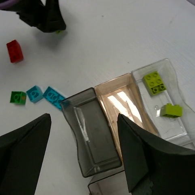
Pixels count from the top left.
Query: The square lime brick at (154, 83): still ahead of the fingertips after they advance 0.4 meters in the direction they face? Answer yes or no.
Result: no
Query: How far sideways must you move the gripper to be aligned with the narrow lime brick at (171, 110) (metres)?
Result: right by 0.168 meters
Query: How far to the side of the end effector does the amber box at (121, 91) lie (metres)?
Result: right by 0.078 meters
